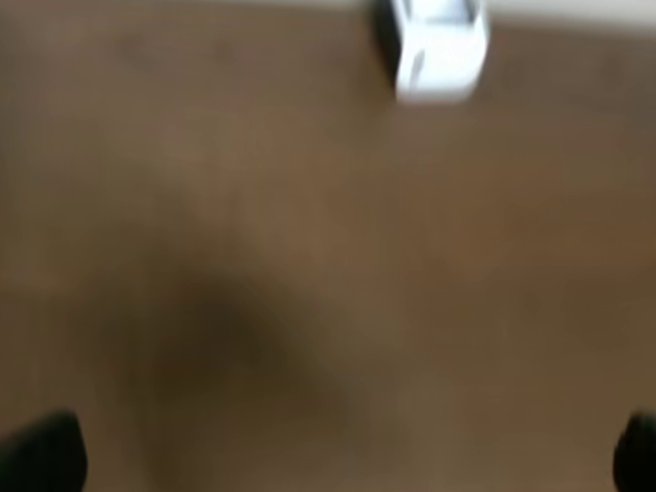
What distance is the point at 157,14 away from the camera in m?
0.52

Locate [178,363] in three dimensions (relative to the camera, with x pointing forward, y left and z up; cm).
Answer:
(35.4, 9.3, -7.3)

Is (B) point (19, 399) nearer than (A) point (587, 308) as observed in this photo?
Yes

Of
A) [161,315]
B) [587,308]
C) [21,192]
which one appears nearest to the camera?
[161,315]

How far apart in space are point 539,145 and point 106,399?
423 millimetres

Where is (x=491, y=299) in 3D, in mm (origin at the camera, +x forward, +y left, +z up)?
(421, -124, -40)

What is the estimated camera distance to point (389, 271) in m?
0.42

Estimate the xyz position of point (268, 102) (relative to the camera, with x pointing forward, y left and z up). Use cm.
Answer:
(48.5, 5.1, 12.3)

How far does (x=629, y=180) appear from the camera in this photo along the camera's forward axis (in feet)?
1.70

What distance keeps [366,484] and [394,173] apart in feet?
0.81

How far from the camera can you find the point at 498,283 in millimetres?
429

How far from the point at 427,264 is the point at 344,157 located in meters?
0.12

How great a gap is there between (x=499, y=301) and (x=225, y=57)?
317mm

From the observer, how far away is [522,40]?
60.6cm

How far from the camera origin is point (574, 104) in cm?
56.4

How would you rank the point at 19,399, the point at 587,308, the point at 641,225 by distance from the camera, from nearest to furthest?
the point at 19,399
the point at 587,308
the point at 641,225

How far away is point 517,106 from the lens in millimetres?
545

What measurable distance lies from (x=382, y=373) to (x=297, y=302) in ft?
0.25

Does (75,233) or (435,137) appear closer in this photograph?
(75,233)

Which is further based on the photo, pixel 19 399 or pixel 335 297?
pixel 335 297

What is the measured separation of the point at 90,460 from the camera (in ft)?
1.04

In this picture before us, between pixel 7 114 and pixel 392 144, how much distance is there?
304mm

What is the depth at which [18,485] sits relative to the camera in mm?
80
